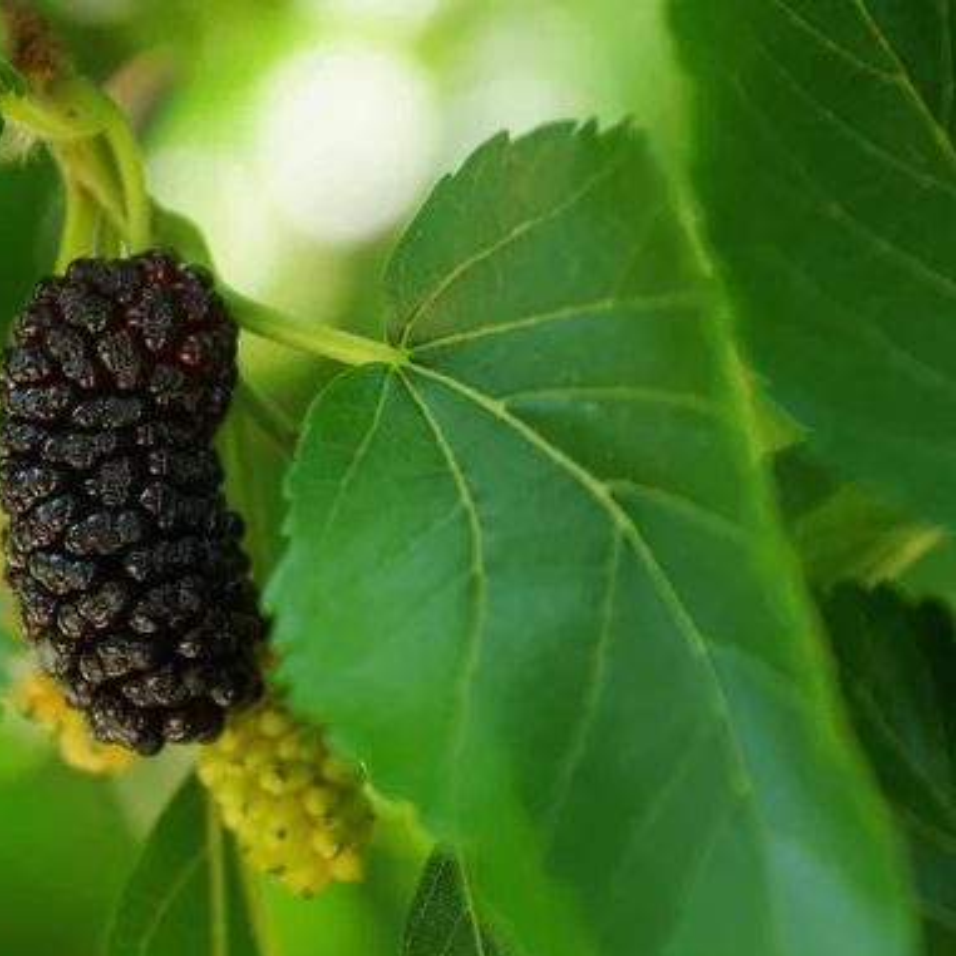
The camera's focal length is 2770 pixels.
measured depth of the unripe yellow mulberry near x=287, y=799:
0.15 meters
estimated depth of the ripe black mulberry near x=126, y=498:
0.14 meters
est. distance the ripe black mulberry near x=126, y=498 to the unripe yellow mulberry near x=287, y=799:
0.02 meters
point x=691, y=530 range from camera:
0.12 meters
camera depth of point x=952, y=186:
0.13 meters
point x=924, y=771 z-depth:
0.14 meters
